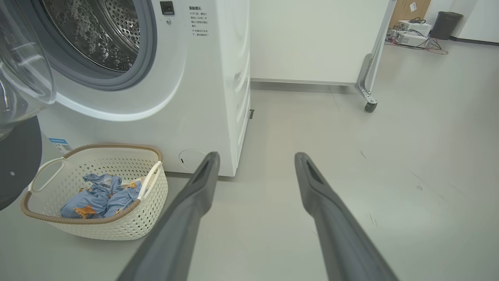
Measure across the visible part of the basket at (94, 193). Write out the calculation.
Physical span ≈ 24.7 cm
Edge pixels: (92, 238), (97, 144)
Span in pixels = sqrt((97 - 92)^2 + (238 - 144)^2) = 94 px
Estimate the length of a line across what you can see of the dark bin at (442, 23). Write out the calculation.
Physical span ≈ 21.5 cm
Edge pixels: (435, 21), (454, 28)
Span in pixels = sqrt((454 - 435)^2 + (28 - 21)^2) = 20 px
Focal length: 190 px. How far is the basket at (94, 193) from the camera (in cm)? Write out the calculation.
Depth = focal length * physical span / span in pixels = 190 * 24.7 / 94 = 49.9 cm
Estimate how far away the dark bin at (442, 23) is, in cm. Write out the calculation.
Depth = focal length * physical span / span in pixels = 190 * 21.5 / 20 = 204.2 cm
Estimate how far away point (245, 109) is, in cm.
75.0
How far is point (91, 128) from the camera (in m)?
0.505
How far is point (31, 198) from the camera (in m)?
0.417
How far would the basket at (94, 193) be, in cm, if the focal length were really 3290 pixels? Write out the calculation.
Depth = focal length * physical span / span in pixels = 3290 * 24.7 / 94 = 864.5 cm
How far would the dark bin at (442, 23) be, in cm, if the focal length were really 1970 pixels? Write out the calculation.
Depth = focal length * physical span / span in pixels = 1970 * 21.5 / 20 = 2117.8 cm
